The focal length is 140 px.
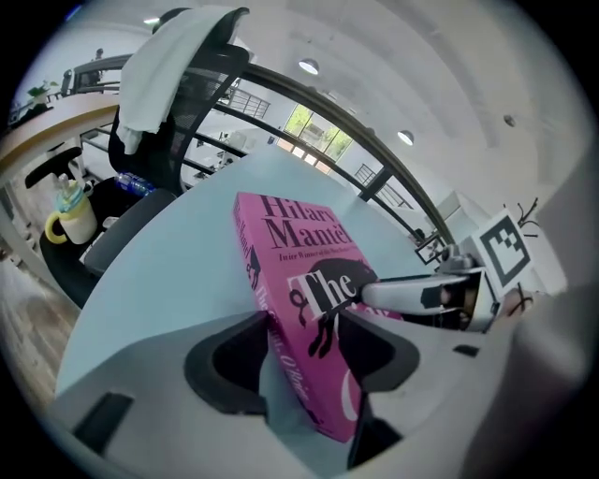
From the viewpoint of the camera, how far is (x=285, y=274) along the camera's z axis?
0.363 feet

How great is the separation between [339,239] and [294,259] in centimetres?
9.4

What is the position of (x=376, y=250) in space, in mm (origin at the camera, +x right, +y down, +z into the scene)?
(200, 28, 344)

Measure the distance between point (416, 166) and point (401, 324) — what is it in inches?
225.14

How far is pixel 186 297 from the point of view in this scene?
8.9 cm

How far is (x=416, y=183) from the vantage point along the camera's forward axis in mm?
641

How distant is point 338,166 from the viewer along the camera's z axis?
2.147 ft

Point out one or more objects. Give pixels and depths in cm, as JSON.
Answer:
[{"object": "pink book", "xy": [294, 280], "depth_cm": 11.1}]

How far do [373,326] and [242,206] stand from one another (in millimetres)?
149

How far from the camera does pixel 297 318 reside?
3.60 inches

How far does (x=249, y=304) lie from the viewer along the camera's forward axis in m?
0.114

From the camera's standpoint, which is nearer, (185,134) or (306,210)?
(306,210)

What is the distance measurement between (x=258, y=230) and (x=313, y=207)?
112 millimetres

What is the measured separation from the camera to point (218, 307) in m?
0.099

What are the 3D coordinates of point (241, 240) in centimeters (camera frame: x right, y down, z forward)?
(-5.9, 0.1, 13.5)

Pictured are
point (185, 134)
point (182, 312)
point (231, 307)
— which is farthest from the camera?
point (185, 134)

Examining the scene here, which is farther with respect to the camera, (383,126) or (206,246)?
(383,126)

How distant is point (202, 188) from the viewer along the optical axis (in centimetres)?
16.4
